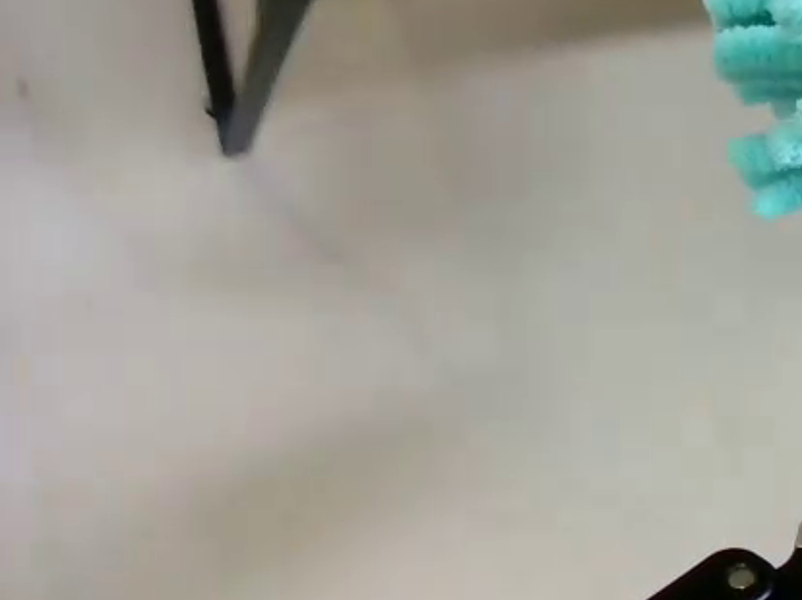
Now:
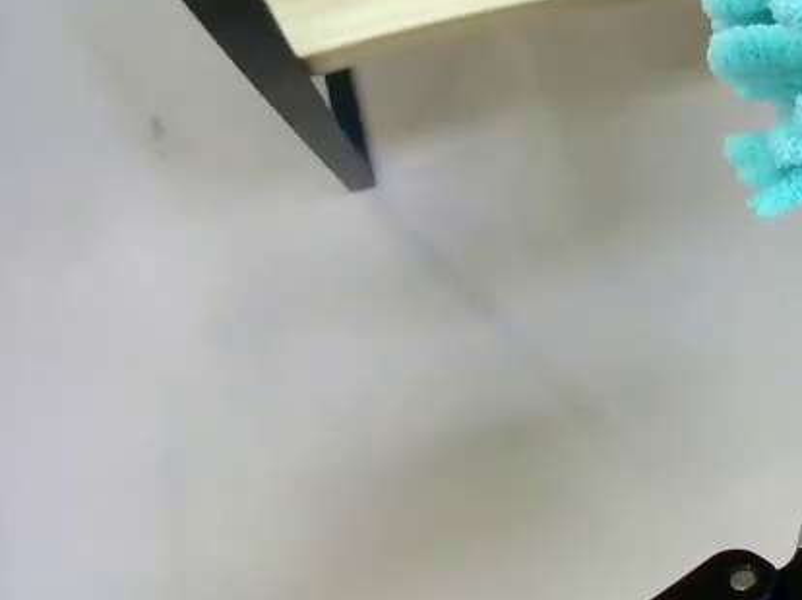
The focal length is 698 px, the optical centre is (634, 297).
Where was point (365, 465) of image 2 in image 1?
[249, 442]
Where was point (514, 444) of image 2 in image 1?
[389, 413]
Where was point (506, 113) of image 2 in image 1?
[373, 88]
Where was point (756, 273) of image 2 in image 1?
[593, 247]
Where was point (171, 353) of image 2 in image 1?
[45, 332]
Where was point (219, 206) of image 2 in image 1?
[95, 172]
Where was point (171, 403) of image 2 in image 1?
[47, 388]
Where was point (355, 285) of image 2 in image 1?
[232, 256]
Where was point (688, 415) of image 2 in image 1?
[542, 379]
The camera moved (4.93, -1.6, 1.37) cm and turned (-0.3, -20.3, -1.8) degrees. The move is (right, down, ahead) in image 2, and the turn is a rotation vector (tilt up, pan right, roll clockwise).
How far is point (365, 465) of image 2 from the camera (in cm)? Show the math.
Same point in image 1: (249, 442)
Lens distortion: too large to triangulate
Depth by eye ≈ 25.9 cm
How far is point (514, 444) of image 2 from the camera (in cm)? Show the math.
Same point in image 1: (389, 413)
Lens distortion: too large to triangulate
Depth by eye ≈ 28.7 cm
